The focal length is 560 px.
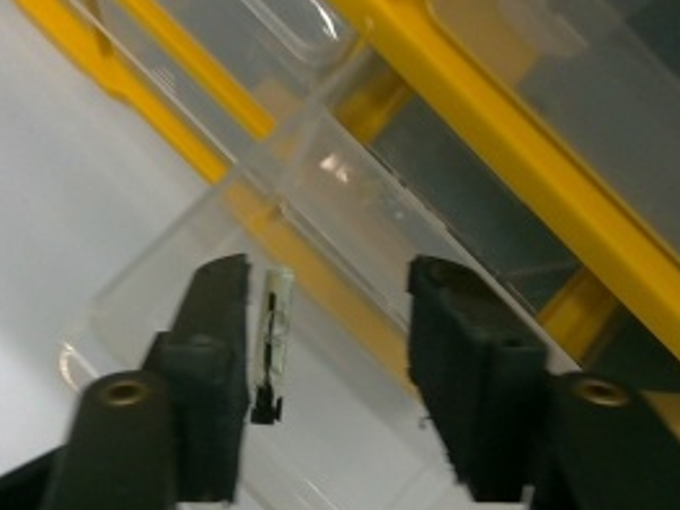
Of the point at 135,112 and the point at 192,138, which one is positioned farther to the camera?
the point at 135,112

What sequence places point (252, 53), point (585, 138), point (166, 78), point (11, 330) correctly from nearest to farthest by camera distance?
point (585, 138)
point (252, 53)
point (166, 78)
point (11, 330)

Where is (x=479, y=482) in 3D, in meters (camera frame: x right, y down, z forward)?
(0.020, 0.032, 0.081)

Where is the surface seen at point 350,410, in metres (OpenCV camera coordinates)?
(0.005, 0.087, 0.315)

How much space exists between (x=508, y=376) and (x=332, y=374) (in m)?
0.245

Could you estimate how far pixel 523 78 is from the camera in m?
0.114

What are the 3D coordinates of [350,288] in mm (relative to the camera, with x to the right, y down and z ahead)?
(5, 18, 298)

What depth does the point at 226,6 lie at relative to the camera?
6.56 inches

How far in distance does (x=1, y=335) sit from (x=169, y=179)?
12.1cm

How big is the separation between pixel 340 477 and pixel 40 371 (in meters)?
0.170

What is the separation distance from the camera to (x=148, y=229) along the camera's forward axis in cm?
30.2

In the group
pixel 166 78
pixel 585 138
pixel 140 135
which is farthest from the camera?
pixel 140 135

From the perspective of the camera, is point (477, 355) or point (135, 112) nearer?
point (477, 355)

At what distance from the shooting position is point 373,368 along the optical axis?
0.322 m

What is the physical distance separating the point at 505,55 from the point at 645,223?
4.5 cm

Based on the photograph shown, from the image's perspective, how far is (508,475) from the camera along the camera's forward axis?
0.081m

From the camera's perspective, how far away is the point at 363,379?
1.048 ft

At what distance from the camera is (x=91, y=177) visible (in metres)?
0.298

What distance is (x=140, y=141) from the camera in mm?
308

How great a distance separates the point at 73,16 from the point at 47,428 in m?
0.214

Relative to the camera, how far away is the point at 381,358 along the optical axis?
317mm

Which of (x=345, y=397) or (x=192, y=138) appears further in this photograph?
(x=345, y=397)
